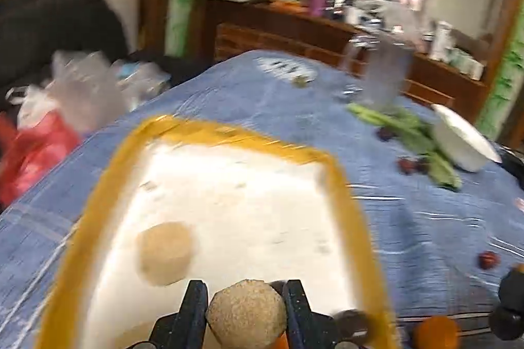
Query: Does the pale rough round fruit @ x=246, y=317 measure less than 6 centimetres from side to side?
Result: yes
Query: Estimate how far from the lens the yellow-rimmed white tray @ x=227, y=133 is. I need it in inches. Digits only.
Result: 11.8
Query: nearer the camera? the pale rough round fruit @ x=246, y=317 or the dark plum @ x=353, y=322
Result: pale rough round fruit
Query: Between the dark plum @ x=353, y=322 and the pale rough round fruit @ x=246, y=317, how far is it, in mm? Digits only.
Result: 109
